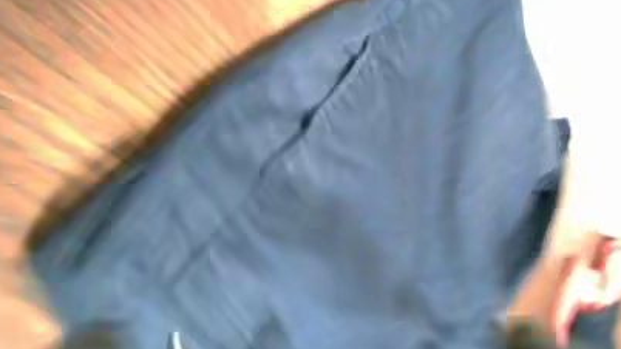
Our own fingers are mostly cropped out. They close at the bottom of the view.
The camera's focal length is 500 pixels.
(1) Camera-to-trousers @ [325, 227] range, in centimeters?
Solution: 29 centimetres
